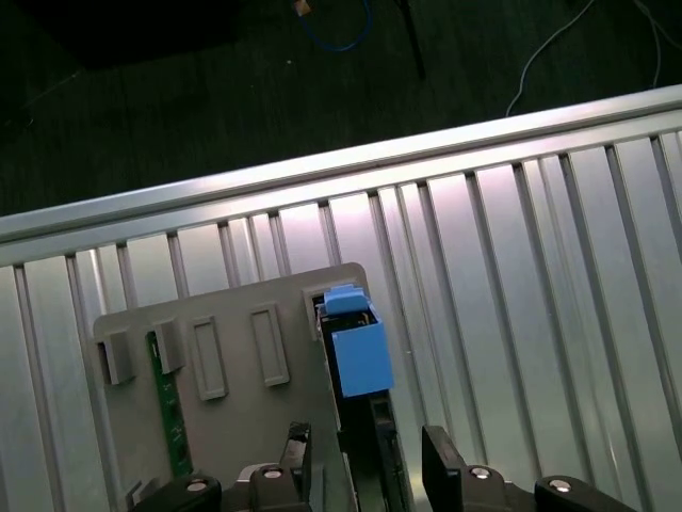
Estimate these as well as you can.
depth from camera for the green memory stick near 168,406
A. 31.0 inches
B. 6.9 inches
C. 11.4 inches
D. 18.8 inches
C
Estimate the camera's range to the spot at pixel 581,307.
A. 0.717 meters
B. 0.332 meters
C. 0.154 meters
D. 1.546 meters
B
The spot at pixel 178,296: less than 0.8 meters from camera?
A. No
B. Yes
B
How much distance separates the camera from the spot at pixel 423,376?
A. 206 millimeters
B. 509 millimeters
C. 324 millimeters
C
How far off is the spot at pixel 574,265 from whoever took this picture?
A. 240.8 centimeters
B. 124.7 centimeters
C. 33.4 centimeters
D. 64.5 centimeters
C
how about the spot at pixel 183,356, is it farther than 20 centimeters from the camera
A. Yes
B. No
A
